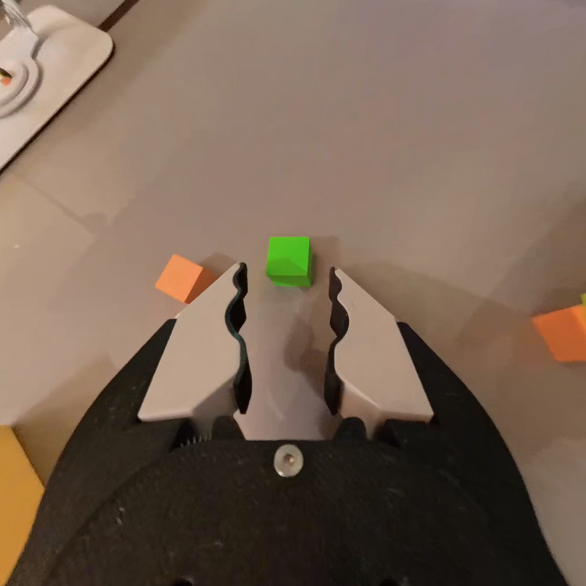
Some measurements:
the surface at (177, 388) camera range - 0.068 m
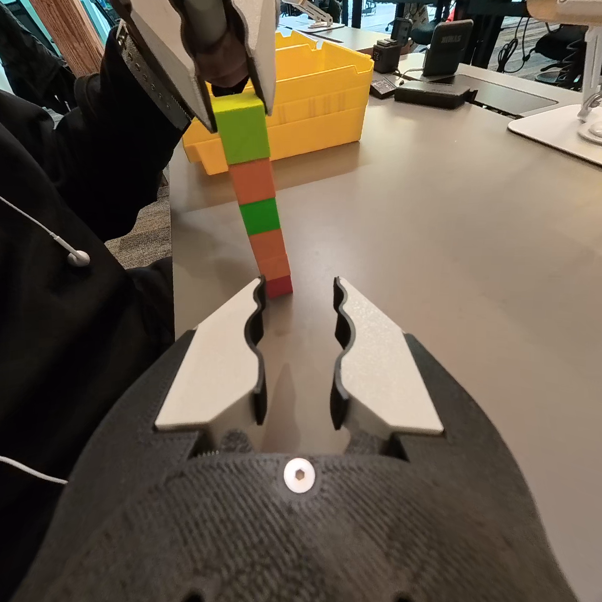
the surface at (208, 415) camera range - 0.064 m
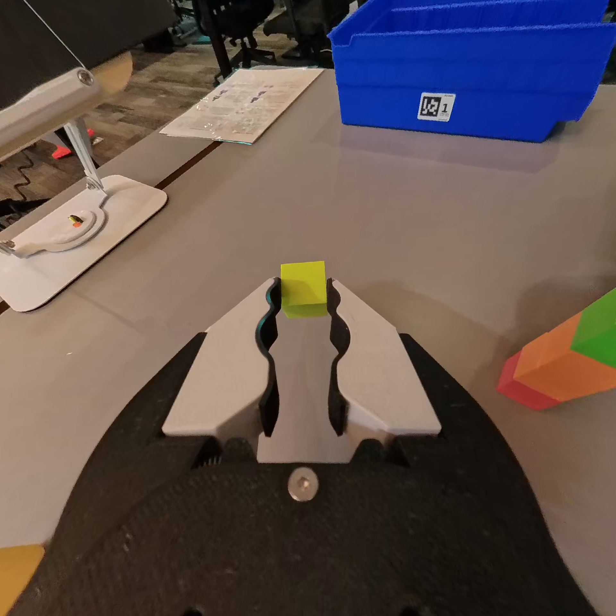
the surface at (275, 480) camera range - 0.051 m
